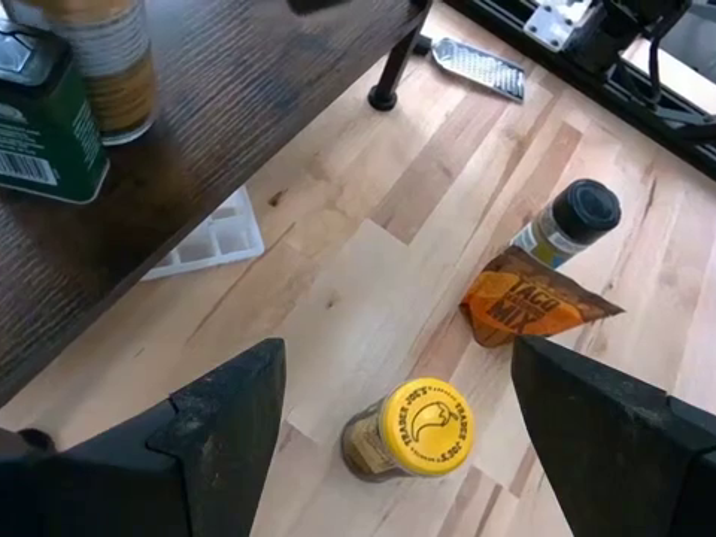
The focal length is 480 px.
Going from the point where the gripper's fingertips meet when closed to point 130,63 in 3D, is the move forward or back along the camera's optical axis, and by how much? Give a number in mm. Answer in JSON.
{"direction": "forward", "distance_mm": 111}

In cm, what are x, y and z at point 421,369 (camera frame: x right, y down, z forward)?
(5.0, 7.9, 38.1)

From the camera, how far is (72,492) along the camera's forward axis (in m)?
0.039

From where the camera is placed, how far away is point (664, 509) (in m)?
0.061

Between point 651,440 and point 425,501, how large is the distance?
0.310 metres

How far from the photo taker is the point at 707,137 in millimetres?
553

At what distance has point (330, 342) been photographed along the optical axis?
0.372 metres

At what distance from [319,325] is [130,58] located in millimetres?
223

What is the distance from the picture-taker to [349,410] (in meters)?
0.353

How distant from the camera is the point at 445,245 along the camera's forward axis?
439 millimetres

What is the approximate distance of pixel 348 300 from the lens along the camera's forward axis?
0.391 metres

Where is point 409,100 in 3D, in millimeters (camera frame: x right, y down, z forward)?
(54, -176, 508)

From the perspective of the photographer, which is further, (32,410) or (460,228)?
(460,228)

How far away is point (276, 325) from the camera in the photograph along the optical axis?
366mm

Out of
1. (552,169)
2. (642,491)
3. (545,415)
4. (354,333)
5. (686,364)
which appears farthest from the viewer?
(552,169)

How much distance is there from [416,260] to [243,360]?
1.123 ft

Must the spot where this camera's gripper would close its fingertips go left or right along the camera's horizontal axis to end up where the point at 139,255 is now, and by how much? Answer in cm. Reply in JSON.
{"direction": "left", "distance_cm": 12.2}

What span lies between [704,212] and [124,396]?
61.4 cm

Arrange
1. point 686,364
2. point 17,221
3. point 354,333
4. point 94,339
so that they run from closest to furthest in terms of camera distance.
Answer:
point 17,221 → point 94,339 → point 354,333 → point 686,364

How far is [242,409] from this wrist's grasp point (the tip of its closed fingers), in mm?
42

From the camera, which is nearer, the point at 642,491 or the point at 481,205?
the point at 642,491

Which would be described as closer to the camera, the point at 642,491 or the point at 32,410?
the point at 642,491

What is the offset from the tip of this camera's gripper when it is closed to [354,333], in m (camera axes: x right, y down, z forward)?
(-0.011, 0.031, 0.270)

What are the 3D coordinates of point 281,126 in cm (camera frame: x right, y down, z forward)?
(-4.9, -9.1, 30.7)

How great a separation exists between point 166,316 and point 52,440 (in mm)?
104

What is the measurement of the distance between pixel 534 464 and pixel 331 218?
25.6 centimetres

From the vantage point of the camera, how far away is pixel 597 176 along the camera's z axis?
530mm
